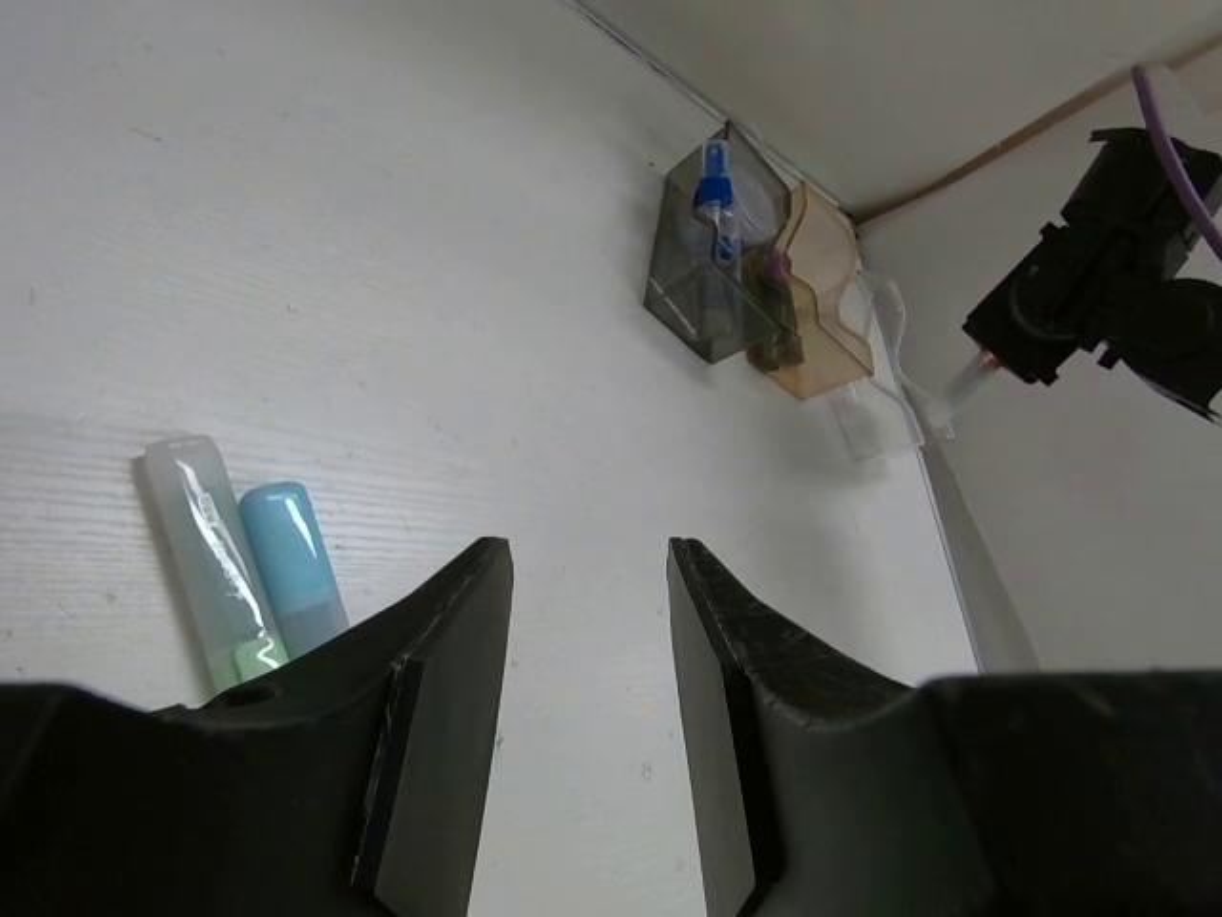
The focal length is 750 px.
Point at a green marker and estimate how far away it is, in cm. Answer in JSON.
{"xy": [203, 553], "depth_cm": 24.6}
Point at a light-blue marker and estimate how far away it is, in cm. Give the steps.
Position in the image: (291, 553)
Endpoints: (261, 577), (326, 556)
Size in the image = √((326 - 261)² + (577 - 556)²) = 68 px
Physical size ≈ 2.2 cm
Depth = focal length · physical size / size in the image = 750 · 2.2 / 68 = 24.3 cm
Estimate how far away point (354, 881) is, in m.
0.07
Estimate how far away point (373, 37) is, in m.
0.40
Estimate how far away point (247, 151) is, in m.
0.32
